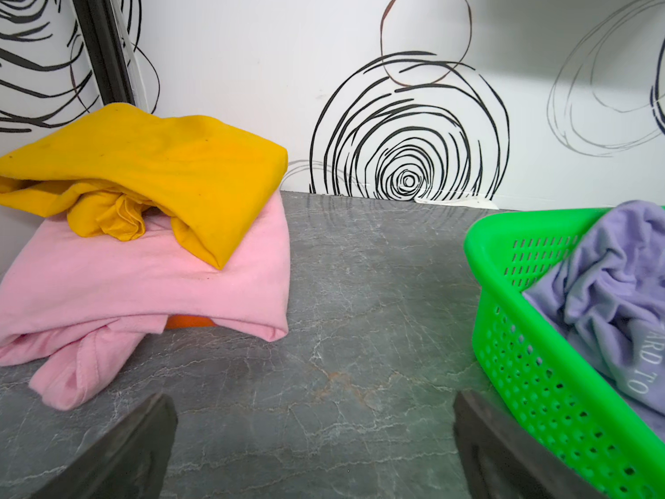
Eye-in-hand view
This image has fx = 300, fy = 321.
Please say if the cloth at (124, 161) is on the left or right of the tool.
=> Left.
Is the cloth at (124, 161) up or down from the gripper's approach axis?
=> Up.
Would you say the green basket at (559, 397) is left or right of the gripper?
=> Right.
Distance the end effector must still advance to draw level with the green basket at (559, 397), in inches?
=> 1.9 inches.
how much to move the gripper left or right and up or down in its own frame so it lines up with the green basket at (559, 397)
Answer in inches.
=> Right by 5.5 inches, down by 2.5 inches.
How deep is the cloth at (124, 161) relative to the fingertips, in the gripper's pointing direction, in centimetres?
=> 16.3 centimetres.
